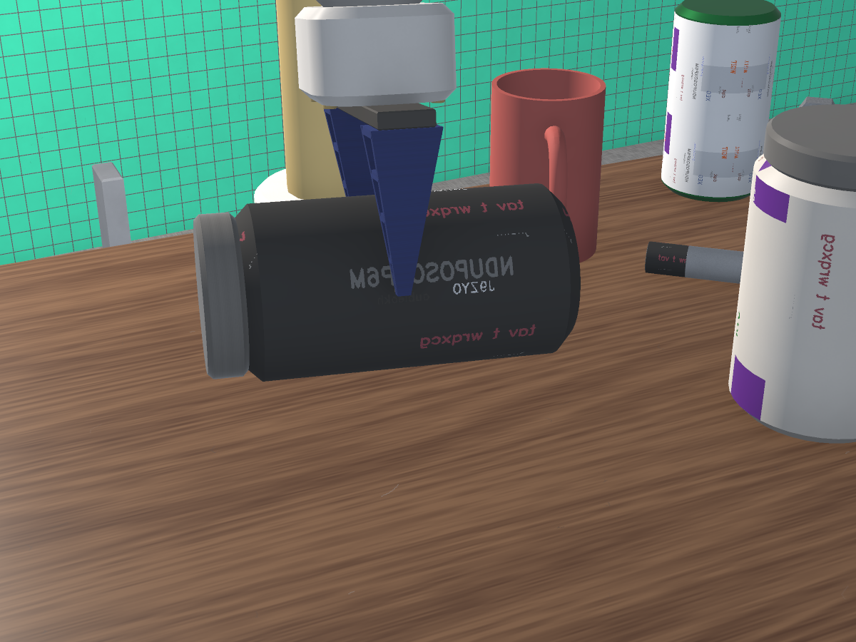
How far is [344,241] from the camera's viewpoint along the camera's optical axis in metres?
0.457

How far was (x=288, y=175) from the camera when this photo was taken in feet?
2.477

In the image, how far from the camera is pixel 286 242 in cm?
45.3

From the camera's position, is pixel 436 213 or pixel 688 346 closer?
pixel 436 213

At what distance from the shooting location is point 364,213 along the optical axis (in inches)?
18.35

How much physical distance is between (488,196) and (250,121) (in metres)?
2.555

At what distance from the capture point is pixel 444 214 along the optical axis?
0.469 m

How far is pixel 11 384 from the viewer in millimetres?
627

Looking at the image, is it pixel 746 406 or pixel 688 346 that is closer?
pixel 746 406

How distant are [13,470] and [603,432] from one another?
0.264 m

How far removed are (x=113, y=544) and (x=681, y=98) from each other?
480 millimetres

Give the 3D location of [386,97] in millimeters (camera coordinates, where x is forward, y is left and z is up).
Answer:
(439, 14, 77)

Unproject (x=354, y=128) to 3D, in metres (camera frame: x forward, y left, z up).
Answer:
(0.509, 0.029, 0.077)

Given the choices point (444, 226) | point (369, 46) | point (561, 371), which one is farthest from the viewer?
point (561, 371)

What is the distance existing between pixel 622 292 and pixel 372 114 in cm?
32.3

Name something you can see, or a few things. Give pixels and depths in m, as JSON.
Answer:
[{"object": "jar", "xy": [346, 302], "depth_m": 0.454}, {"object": "battery", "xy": [694, 262], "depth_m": 0.722}]

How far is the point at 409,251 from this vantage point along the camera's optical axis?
1.454ft

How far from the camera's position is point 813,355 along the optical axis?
55.3 cm
